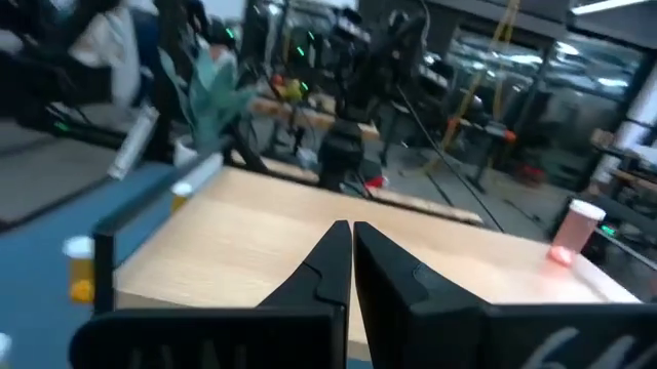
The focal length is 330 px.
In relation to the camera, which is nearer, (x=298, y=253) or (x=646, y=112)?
(x=298, y=253)

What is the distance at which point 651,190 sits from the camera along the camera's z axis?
2.980 meters

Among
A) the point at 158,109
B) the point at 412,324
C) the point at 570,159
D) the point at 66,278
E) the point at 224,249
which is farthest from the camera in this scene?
the point at 570,159

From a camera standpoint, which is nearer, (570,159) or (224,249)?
(224,249)

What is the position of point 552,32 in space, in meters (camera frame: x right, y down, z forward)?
(2.628, -1.754, 3.847)

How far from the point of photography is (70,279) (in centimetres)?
31.9

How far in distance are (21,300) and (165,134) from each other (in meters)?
0.413

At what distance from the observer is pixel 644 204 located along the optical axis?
3065 mm

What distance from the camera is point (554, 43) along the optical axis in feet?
12.712

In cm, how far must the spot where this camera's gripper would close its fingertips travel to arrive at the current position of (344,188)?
59.4

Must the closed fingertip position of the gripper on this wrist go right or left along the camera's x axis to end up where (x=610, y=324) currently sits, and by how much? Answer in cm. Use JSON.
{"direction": "right", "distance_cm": 1.9}

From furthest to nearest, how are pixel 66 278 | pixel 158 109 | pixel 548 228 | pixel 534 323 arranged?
pixel 548 228
pixel 158 109
pixel 66 278
pixel 534 323

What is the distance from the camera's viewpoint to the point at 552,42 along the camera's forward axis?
3.879 metres

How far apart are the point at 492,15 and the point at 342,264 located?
474.2 centimetres

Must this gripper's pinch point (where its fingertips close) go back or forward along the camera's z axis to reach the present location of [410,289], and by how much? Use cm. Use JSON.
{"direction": "back", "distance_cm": 4.5}

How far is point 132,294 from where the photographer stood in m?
0.167

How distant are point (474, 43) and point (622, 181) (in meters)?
2.183

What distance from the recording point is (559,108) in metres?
4.064

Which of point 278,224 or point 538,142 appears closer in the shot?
point 278,224

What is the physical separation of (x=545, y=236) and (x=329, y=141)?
365.8 centimetres

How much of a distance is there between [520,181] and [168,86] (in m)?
4.801

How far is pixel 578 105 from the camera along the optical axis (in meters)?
4.007

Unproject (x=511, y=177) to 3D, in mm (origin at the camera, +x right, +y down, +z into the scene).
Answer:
(2469, -62, 4445)

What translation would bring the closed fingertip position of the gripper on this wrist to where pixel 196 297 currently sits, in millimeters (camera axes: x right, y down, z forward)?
(-80, 42, 66)

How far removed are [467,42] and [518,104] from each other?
3.297ft

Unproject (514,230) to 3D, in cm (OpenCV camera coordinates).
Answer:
(191.9, 48.9, 339.6)

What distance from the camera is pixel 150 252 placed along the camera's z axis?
0.197 m
